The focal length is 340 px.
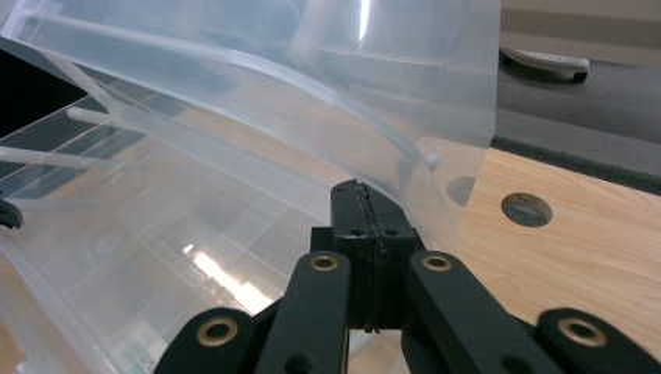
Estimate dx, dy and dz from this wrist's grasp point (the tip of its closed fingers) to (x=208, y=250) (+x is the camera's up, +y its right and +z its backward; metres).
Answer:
(-0.061, -0.138, -0.247)

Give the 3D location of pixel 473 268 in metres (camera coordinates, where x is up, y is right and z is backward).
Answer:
(-0.078, 0.136, -0.321)

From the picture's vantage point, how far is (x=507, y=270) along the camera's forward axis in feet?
1.031

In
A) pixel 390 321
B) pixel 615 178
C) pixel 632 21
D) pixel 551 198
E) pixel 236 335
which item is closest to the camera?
pixel 236 335

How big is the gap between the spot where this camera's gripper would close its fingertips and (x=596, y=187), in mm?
385

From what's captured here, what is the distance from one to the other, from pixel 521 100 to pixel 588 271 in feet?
4.763

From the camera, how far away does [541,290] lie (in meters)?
0.296

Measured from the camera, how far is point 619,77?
155.3cm

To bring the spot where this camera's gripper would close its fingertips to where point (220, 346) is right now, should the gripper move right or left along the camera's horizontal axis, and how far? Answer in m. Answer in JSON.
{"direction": "left", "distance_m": 0.027}

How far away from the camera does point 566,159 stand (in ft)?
4.008

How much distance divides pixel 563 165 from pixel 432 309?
1.408 metres

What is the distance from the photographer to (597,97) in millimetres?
1461

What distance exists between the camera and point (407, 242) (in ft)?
0.274

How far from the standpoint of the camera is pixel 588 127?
4.380 ft

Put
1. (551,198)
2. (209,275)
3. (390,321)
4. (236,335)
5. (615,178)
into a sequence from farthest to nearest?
1. (615,178)
2. (551,198)
3. (209,275)
4. (390,321)
5. (236,335)

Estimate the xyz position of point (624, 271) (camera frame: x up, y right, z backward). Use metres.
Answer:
(-0.076, 0.262, -0.299)

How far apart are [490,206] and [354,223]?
0.328 meters

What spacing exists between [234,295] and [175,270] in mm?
76

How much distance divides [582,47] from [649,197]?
3.257 feet

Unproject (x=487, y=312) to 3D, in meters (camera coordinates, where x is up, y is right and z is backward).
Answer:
(-0.022, 0.028, -0.059)

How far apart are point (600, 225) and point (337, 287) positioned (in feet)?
1.254

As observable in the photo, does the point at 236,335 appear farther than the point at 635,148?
No

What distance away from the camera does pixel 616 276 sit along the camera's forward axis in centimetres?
29.7

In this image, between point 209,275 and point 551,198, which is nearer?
point 209,275

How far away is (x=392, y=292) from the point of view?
0.085 metres

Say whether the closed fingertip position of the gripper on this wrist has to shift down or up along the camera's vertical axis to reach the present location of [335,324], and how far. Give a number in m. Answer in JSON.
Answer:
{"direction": "down", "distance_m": 0.017}

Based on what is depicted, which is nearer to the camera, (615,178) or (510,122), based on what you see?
(615,178)
